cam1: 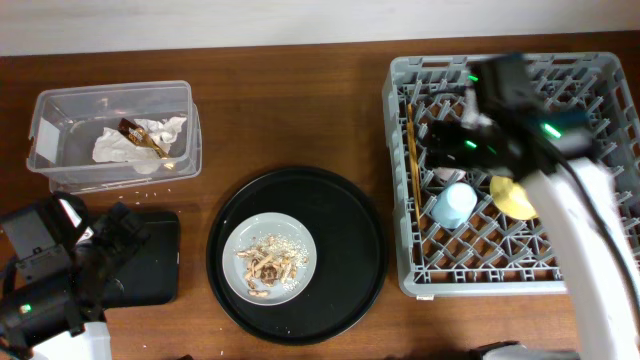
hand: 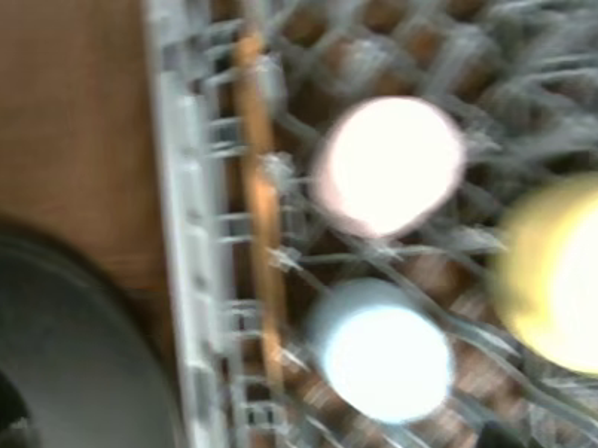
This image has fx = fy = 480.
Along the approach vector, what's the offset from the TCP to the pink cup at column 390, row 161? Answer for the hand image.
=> 16.4 cm
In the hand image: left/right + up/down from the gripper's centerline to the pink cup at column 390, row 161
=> right: 6.7 cm and up: 2.0 cm
